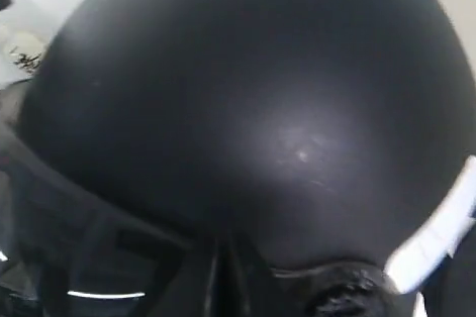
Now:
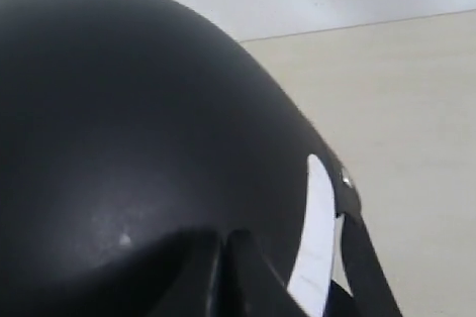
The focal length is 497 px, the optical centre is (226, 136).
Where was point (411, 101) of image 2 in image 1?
out of view
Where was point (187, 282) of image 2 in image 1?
on the gripper
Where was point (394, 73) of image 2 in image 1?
out of view
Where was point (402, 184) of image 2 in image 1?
out of view
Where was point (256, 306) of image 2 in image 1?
on the gripper
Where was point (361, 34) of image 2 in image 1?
out of view
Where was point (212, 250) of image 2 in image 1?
on the gripper
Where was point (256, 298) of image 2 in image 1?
on the gripper
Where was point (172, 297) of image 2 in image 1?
on the gripper
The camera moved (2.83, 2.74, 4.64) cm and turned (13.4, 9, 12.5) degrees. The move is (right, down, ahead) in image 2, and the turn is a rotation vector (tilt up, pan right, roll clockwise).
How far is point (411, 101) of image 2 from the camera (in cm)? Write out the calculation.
Same point in image 1: out of view, so can't triangulate
Depth by eye ≈ 50.2 cm
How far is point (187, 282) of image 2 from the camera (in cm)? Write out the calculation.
Same point in image 1: it moves with the camera, so can't triangulate
Depth by eye ≈ 9.2 cm
